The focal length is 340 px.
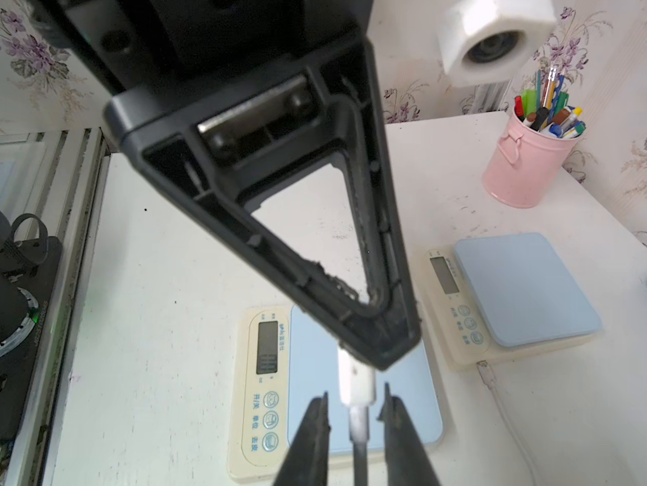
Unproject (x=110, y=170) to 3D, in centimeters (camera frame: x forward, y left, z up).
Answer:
(49.6, 29.0, 9.5)

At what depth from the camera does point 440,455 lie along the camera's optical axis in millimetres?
298

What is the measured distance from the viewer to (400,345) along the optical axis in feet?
0.308

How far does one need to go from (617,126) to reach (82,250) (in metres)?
0.754

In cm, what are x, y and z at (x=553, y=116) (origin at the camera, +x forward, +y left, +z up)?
(41.2, -29.8, 15.2)

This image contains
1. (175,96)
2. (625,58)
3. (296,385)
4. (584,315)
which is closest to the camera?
(175,96)

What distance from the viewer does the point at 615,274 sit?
0.423 meters

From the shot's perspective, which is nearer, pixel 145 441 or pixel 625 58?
pixel 145 441

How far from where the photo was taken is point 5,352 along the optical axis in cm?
33.1

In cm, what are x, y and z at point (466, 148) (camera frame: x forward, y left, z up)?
(57.5, -25.3, 15.4)

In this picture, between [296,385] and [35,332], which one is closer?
[296,385]

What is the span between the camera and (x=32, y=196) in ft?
1.504

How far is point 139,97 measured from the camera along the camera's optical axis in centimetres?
7.7

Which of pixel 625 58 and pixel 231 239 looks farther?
pixel 625 58

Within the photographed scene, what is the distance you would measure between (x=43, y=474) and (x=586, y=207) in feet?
2.260

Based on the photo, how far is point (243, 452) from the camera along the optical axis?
0.275 metres

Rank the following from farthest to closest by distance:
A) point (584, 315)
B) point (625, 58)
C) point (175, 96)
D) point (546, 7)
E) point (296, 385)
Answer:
point (625, 58) > point (584, 315) > point (296, 385) > point (546, 7) > point (175, 96)

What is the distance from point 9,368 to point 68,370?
41mm

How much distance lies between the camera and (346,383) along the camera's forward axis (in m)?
0.100

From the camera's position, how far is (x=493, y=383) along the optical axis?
0.334m

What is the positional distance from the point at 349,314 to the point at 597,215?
0.577 meters

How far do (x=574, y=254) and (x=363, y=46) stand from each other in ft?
1.610

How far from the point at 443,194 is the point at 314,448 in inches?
18.69
